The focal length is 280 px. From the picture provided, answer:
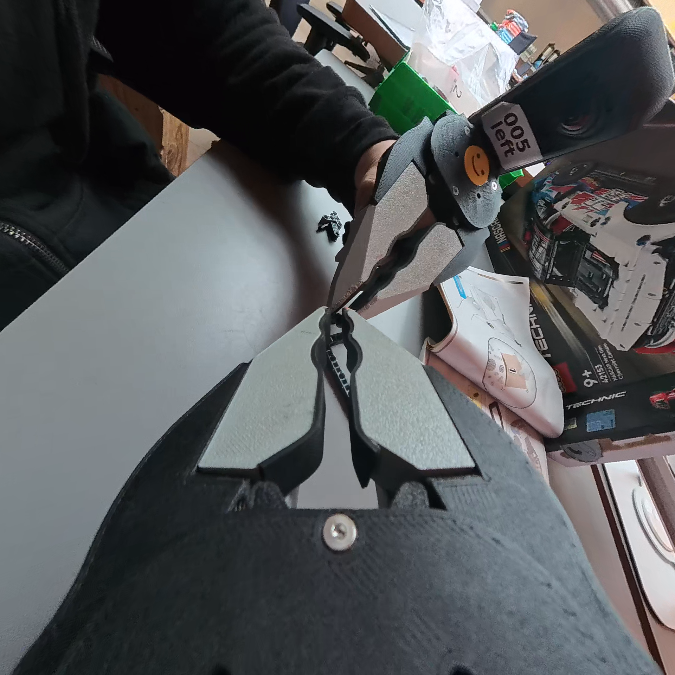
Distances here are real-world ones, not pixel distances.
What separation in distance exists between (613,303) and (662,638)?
0.357 metres

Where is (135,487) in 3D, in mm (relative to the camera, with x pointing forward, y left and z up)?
(60, 43, -32)

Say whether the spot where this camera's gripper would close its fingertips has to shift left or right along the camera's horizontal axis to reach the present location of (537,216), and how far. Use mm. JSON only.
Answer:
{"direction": "right", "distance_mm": 334}

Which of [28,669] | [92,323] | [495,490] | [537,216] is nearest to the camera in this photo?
[28,669]

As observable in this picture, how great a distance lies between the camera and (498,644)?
0.126 ft

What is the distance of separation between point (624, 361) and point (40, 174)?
554 mm

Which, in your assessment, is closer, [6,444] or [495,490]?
[495,490]

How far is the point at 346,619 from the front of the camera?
0.040m

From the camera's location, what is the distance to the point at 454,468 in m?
0.065

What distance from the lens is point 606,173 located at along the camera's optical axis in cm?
39.4

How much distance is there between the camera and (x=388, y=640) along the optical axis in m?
0.039

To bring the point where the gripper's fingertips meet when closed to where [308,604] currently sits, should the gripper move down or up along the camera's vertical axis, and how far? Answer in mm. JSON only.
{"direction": "down", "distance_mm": 53}

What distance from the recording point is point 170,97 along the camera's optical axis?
284 millimetres

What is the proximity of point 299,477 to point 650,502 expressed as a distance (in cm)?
58.1

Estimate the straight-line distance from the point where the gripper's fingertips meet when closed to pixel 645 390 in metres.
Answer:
0.346

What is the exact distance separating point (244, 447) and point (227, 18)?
34.9 cm

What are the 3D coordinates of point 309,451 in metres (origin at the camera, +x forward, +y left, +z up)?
(0.070, 0.007, -0.028)

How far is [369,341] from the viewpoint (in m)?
0.108

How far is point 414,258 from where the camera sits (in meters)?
0.169

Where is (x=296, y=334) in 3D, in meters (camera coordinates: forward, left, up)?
(0.112, 0.016, 0.001)

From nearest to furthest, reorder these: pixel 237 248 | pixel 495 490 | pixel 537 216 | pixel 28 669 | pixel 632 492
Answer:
1. pixel 28 669
2. pixel 495 490
3. pixel 237 248
4. pixel 632 492
5. pixel 537 216

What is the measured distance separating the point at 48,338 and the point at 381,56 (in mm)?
787

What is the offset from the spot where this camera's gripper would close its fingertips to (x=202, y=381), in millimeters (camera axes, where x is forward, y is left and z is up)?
(30, 87, -43)

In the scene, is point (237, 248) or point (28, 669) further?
point (237, 248)

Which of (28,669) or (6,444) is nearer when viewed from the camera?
(28,669)

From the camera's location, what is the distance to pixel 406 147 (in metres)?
0.164

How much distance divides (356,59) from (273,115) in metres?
1.066
